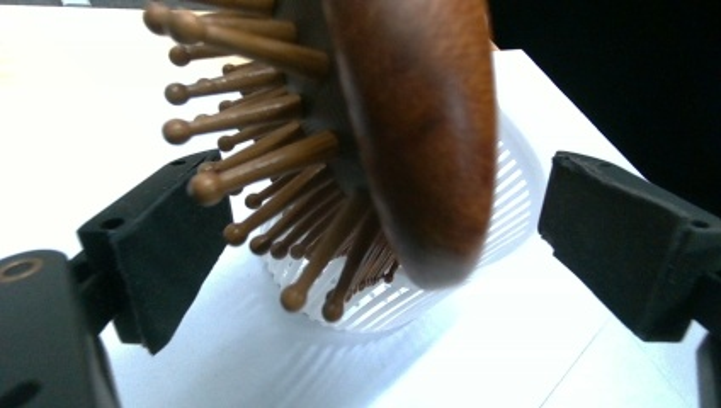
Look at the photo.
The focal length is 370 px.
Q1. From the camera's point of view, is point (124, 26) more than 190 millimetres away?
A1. yes

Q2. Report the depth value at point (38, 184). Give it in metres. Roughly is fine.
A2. 0.18

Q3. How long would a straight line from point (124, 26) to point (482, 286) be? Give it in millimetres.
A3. 329

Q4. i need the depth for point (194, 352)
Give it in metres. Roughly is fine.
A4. 0.17

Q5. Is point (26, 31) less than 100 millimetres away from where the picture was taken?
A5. no

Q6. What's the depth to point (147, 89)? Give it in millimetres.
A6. 240

